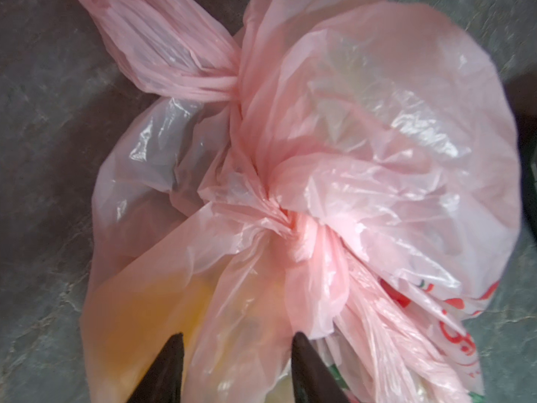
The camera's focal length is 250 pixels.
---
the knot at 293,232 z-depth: 9.1 cm
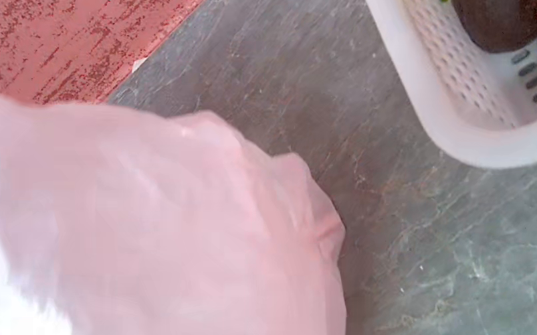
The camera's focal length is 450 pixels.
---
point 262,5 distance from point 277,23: 3.1 cm
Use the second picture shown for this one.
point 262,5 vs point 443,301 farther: Point 262,5
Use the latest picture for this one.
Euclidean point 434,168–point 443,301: 8.1 cm
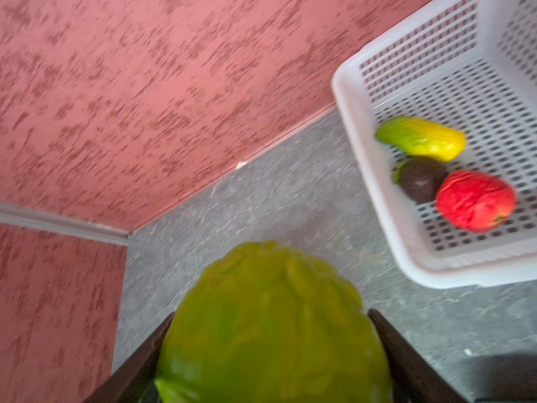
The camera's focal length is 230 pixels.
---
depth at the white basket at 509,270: 20.7 cm
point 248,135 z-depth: 55.8 cm
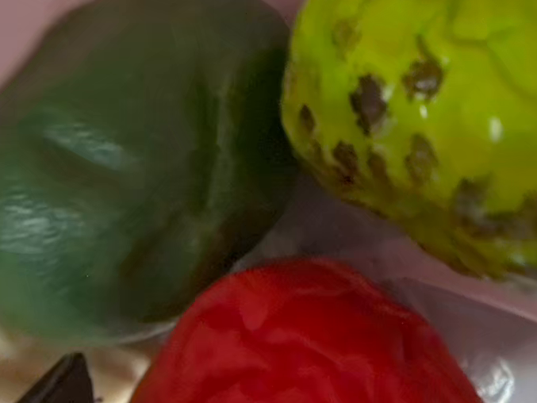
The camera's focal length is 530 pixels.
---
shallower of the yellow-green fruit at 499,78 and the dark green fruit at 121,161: The yellow-green fruit
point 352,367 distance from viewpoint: 9.2 cm
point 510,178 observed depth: 7.0 cm
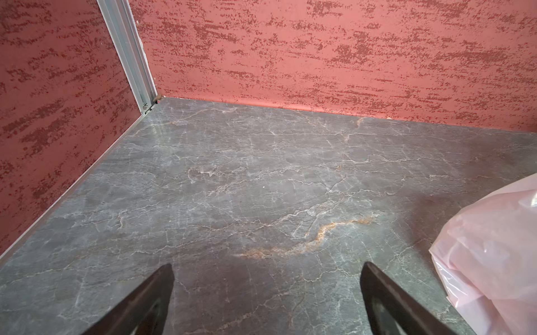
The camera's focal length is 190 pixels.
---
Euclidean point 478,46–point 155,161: 58.9 cm
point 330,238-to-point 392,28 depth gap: 11.9 cm
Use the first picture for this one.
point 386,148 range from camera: 8.4 cm
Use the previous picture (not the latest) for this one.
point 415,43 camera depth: 7.2 cm
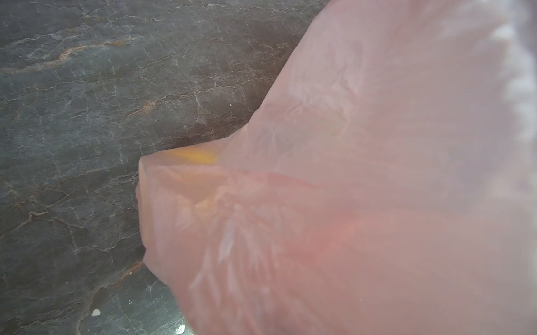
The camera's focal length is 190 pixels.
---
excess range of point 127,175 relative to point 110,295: 3.4 cm
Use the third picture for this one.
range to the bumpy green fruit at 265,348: 6.4 cm
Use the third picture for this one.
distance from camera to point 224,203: 60.9 cm
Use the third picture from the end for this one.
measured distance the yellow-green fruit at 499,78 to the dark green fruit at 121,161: 6.5 cm
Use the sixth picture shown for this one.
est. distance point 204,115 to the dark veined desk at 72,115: 14.7 cm
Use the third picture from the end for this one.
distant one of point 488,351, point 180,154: Point 488,351
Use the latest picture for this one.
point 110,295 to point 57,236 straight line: 7.7 cm
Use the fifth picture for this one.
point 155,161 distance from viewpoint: 28.0 cm
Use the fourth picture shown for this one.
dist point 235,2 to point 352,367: 6.9 cm
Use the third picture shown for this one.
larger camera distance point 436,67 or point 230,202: Point 230,202
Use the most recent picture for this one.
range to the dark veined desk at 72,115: 22.0 cm
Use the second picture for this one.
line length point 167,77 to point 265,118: 16.4 cm
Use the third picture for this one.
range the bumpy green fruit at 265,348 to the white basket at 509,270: 26.5 cm
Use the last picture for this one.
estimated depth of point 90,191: 20.4 cm
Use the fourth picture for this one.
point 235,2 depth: 11.0 cm
